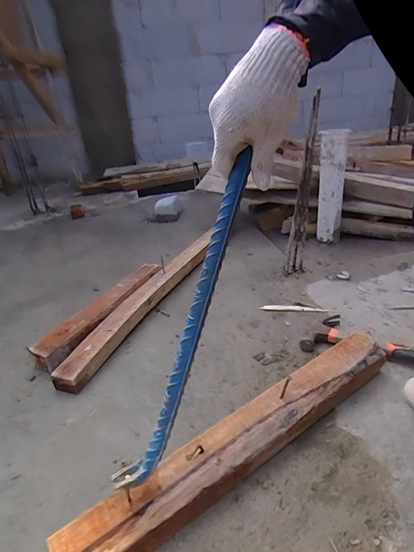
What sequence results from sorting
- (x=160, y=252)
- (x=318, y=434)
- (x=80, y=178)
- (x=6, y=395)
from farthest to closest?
(x=80, y=178), (x=160, y=252), (x=6, y=395), (x=318, y=434)

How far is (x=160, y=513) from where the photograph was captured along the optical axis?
1.394ft

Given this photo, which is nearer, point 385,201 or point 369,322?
point 369,322

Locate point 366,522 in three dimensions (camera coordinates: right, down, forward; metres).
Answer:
(0.201, 0.310, 0.430)

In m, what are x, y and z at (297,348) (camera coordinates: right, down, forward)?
(0.191, 0.153, 0.724)

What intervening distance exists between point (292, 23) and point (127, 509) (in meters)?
0.565

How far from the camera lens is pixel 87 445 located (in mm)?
570

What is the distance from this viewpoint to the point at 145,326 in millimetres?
860

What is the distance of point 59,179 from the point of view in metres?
2.369

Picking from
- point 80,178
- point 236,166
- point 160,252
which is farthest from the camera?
point 80,178

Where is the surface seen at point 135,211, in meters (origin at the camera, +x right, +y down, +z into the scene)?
(-0.357, -0.321, 1.708)

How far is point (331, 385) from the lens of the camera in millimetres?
565

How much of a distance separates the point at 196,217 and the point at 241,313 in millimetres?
802

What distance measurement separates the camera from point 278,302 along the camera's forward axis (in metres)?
0.880

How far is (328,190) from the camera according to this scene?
1.093 m

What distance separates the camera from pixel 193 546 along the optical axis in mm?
425

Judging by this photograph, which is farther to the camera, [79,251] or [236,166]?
[79,251]

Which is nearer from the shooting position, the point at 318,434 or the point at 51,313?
the point at 318,434

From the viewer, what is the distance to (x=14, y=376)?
74.3cm

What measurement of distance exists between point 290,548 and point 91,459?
0.317 m

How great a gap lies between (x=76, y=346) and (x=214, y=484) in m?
0.451

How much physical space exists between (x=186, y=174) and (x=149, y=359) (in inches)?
63.55

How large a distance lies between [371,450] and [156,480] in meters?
0.319
